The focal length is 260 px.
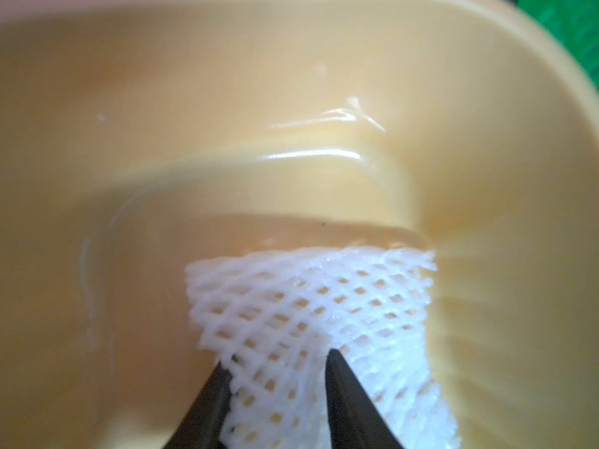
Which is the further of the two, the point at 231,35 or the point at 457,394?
the point at 457,394

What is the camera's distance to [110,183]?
0.270 ft

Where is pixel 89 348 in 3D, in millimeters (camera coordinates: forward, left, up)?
(87, 76, -42)

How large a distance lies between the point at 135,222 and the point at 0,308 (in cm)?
4.2

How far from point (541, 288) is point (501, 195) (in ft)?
0.085

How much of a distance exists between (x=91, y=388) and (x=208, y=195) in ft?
0.252

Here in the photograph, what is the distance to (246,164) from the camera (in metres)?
0.103

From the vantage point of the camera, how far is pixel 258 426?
8.0 cm

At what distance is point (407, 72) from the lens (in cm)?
7.3

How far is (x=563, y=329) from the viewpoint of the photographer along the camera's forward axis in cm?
7.5

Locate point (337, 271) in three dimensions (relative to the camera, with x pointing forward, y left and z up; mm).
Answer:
(102, -14, -17)

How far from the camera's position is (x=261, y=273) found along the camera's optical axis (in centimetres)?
9.7

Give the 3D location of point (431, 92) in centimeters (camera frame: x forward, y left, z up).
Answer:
(7.8, -3.8, 3.7)

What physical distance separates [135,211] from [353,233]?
89mm

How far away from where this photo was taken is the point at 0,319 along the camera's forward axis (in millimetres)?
61

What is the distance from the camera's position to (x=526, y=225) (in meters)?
0.078

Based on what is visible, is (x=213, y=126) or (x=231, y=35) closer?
(x=231, y=35)

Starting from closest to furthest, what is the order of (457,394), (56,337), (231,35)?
(231,35) → (56,337) → (457,394)

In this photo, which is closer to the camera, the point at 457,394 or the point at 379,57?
the point at 379,57

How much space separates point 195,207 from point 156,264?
0.083 feet

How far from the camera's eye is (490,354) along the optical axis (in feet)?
0.299

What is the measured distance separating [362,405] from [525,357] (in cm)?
5.4

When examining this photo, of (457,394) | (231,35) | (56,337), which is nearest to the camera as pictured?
(231,35)
